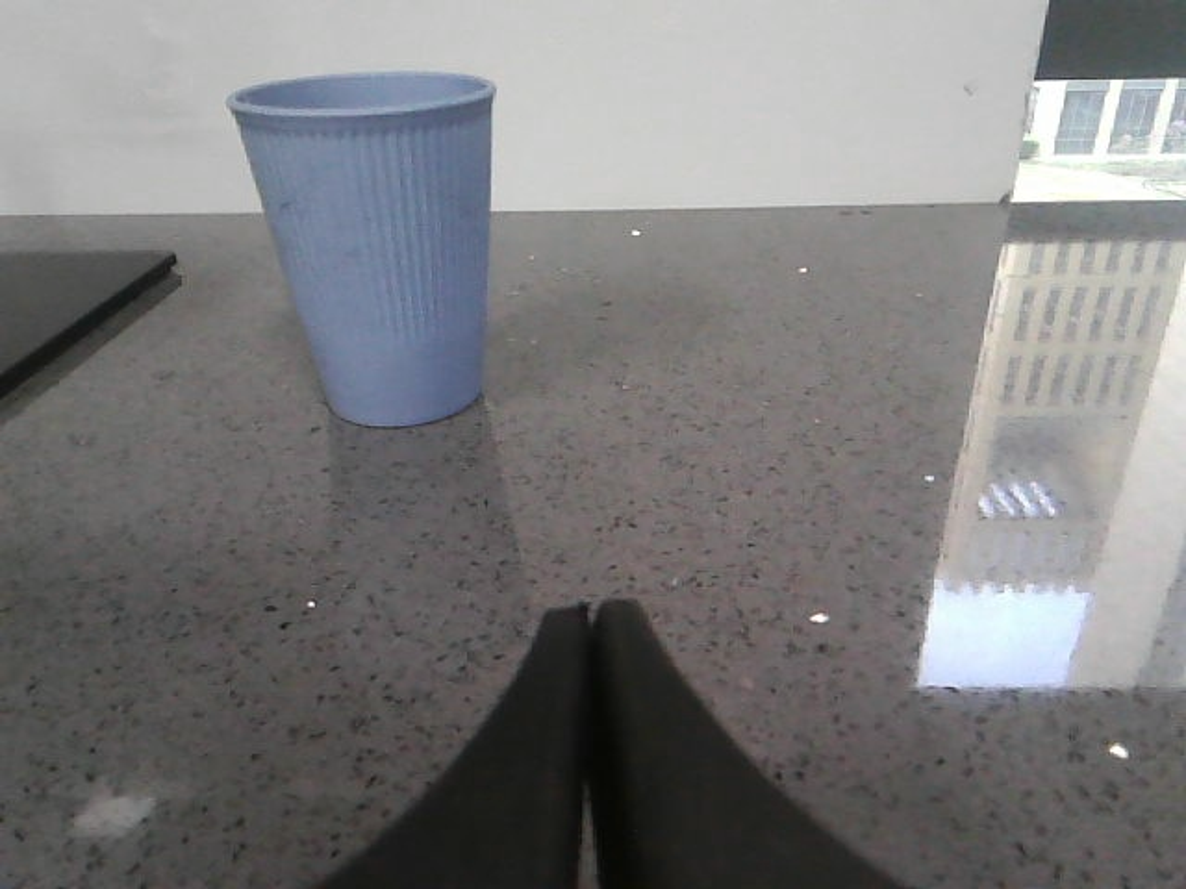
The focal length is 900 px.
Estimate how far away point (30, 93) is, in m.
0.539
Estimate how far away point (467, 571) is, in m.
0.243
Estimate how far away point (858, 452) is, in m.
0.296
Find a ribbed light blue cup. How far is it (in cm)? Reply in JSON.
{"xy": [367, 162], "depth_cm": 25.8}
